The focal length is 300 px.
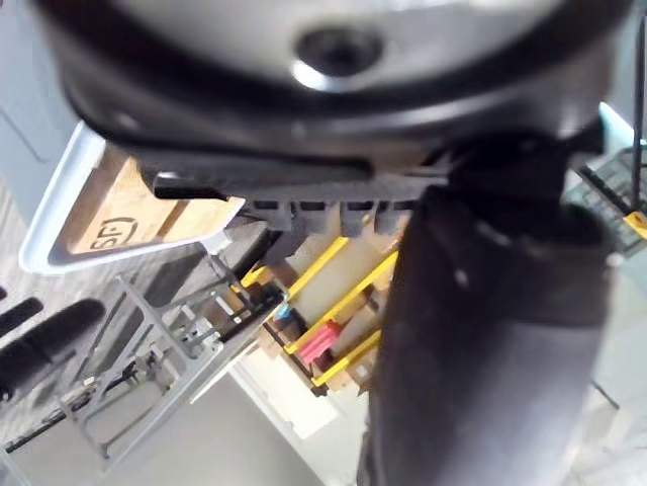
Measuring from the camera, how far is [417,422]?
0.197ft

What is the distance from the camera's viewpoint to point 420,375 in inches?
2.31

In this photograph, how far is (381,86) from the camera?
0.049m

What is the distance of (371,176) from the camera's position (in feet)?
0.213

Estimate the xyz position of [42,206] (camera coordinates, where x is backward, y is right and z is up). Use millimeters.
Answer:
(-411, -407, 74)

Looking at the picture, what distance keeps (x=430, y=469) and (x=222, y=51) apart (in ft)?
0.274

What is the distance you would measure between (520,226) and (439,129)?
0.021 metres

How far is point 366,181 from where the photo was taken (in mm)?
68

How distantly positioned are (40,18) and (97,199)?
536mm

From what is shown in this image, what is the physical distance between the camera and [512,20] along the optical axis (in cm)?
4.3

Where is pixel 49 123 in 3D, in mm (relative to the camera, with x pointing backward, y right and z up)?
(-383, -374, 177)

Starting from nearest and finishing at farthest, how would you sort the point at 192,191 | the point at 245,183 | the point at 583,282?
the point at 583,282 < the point at 245,183 < the point at 192,191

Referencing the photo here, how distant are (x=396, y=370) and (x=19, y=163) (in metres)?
0.623

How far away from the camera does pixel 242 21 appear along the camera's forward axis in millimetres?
44

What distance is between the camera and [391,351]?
0.064 m

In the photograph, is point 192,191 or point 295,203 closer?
point 295,203

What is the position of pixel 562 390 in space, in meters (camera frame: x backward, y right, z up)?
(-0.047, 0.036, -0.021)

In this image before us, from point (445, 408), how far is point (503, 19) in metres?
0.063

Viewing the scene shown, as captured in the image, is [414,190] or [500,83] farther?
[414,190]

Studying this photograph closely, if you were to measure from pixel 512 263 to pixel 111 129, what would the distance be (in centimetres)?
6.9

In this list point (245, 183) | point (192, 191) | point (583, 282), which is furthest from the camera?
point (192, 191)

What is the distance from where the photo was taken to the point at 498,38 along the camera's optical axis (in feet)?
0.146
